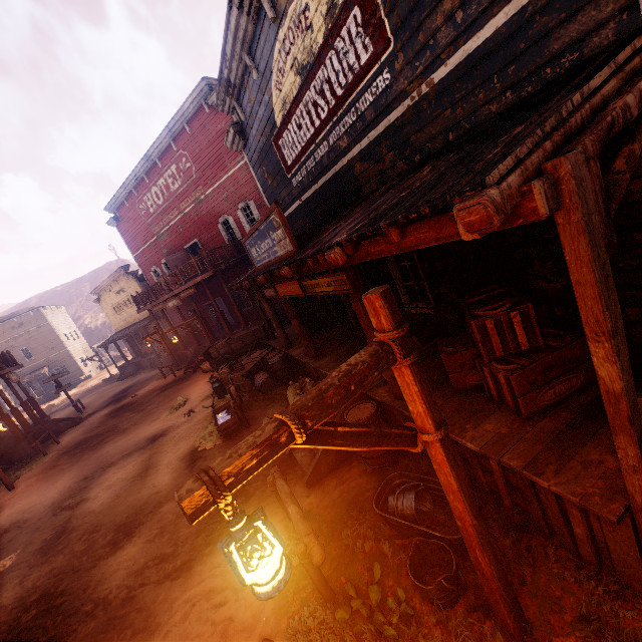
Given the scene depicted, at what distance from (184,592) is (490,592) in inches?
177

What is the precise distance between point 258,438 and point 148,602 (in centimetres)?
554

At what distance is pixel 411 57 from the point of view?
4.20 meters

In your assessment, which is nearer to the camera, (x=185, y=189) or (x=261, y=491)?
(x=261, y=491)

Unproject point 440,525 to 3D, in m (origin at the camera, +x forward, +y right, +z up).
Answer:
(4.03, 1.50, -2.56)

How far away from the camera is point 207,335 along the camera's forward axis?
52.8 feet

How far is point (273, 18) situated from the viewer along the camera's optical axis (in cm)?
611

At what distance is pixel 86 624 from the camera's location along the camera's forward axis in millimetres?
5125

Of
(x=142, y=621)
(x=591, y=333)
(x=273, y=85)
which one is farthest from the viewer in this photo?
(x=273, y=85)

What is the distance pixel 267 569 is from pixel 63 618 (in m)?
6.73

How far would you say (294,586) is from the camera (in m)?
4.19

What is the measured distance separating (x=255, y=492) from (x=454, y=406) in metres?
4.26

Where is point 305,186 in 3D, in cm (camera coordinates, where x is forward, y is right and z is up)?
(830, -40, 349)

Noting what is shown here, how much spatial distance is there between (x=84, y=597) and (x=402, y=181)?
866cm

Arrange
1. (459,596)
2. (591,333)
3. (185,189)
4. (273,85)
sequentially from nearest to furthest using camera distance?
(591,333) < (459,596) < (273,85) < (185,189)

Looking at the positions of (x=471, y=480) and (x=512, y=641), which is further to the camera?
(x=471, y=480)

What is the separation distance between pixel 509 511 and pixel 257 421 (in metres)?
6.86

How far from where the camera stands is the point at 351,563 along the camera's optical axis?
413 cm

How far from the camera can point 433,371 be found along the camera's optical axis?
5.55 meters

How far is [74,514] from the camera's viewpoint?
8.87m

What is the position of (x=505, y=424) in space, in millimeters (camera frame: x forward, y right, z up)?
(3785, 2171, -1224)

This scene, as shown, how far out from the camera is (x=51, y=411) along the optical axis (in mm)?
31109

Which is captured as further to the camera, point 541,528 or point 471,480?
point 471,480
